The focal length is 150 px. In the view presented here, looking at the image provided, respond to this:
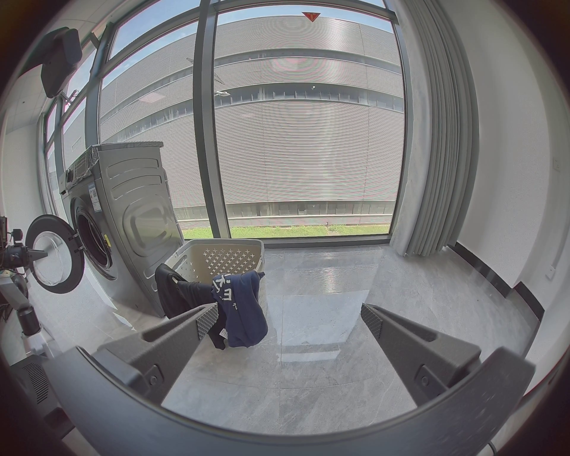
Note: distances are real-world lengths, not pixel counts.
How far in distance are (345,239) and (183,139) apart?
4.944 feet

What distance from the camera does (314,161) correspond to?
1024 mm

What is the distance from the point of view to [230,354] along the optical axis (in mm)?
496

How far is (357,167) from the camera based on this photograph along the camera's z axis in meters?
1.035

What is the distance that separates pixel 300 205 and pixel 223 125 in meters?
0.808

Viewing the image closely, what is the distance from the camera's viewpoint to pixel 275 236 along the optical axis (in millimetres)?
1284

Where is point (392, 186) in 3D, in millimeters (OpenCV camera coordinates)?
(870, -337, 1088)

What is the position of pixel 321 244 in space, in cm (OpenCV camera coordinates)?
(28.5, 13.3, 122.4)

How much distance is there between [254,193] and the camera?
1125mm

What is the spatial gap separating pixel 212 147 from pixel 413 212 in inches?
56.71

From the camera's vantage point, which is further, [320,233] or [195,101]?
[320,233]

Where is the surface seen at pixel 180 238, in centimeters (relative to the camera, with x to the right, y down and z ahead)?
(-62.8, 6.5, 81.6)

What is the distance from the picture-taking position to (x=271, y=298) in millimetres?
781

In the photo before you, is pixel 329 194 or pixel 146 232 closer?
pixel 146 232

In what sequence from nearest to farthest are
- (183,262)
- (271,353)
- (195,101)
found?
1. (271,353)
2. (183,262)
3. (195,101)

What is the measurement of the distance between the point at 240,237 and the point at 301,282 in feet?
2.218

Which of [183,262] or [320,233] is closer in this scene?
[183,262]

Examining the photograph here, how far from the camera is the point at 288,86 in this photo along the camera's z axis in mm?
791

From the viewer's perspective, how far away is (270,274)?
96.3 centimetres

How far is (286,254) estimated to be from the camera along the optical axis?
45.88 inches

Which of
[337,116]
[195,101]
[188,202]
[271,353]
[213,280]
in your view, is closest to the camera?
[213,280]

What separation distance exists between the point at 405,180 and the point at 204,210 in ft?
5.366

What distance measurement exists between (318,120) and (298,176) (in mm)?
417
